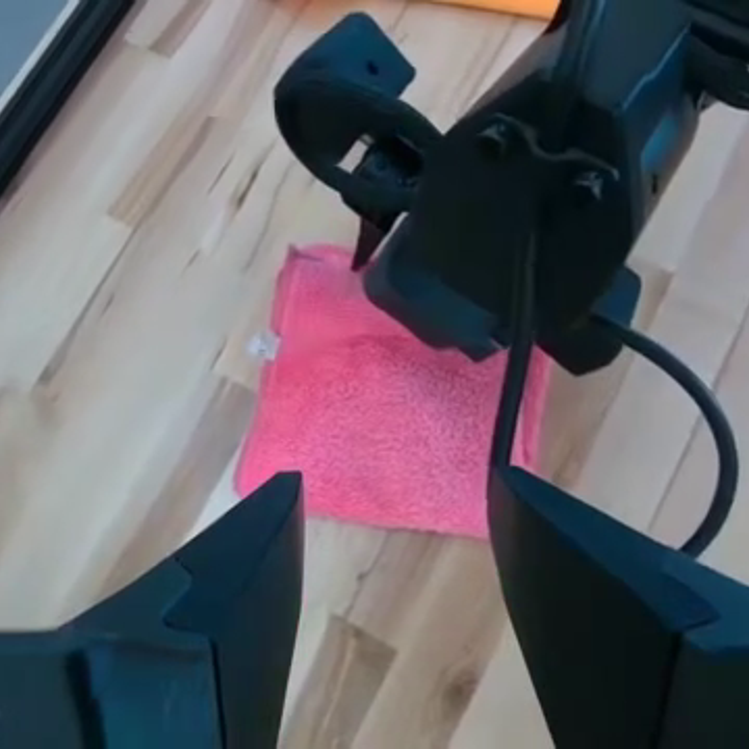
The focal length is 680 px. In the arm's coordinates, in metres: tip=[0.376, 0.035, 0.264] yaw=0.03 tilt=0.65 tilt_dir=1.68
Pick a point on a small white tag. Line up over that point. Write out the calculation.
Small white tag: at (263, 346)
Spot straight below the gripper: (382, 561)
Error right in the picture ≈ -0.066 m
Error up in the picture ≈ 0.124 m
Picture right, in the arm's axes = (cos(yaw), sin(yaw)) = (cos(0.03), sin(0.03)) = (1.000, 0.030)
Picture up, in the arm's axes = (-sin(yaw), cos(yaw)) = (-0.030, 1.000)
Move = error right · picture right + error up · picture up = -0.066 · (1.000, 0.030) + 0.124 · (-0.030, 1.000) = (-0.070, 0.122) m
New position = tip + move = (0.376, 0.035) + (-0.070, 0.122) = (0.306, 0.157) m
Distance to move = √((-0.070)² + 0.122²) = 0.141 m
Already lined up (within 0.02 m)? 0.141 ≥ 0.02, so no
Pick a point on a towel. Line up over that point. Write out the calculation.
Towel: at (373, 419)
Spot straight below the gripper: (382, 561)
Error right in the picture ≈ -0.003 m
Error up in the picture ≈ 0.074 m
Picture right, in the arm's axes = (cos(yaw), sin(yaw)) = (cos(0.03), sin(0.03)) = (1.000, 0.030)
Picture up, in the arm's axes = (-sin(yaw), cos(yaw)) = (-0.030, 1.000)
Move = error right · picture right + error up · picture up = -0.003 · (1.000, 0.030) + 0.074 · (-0.030, 1.000) = (-0.005, 0.074) m
New position = tip + move = (0.376, 0.035) + (-0.005, 0.074) = (0.371, 0.109) m
Distance to move = √((-0.005)² + 0.074²) = 0.074 m
Already lined up (within 0.02 m)? 0.074 ≥ 0.02, so no
